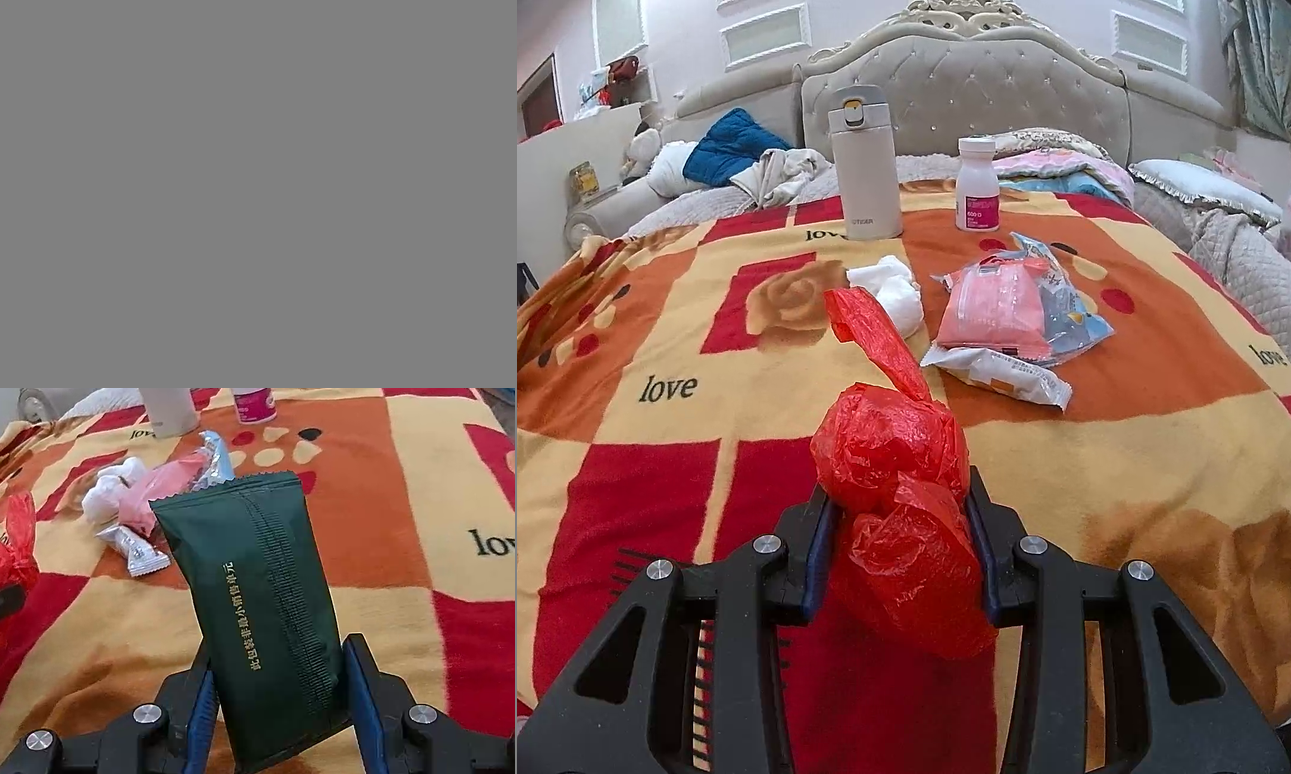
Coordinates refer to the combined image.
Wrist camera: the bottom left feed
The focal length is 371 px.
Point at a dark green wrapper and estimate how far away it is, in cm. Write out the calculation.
Location: (258, 598)
Opposite edges: (204, 638), (332, 600)
Span in the image = √((332 − 204)² + (638 − 600)²) = 134 px
Actual span ≈ 4.0 cm
Depth = focal length × actual span / span in the image = 371 × 4.0 / 134 = 11.1 cm
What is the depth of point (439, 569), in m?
0.203
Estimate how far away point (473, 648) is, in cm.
15.8
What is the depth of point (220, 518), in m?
0.107
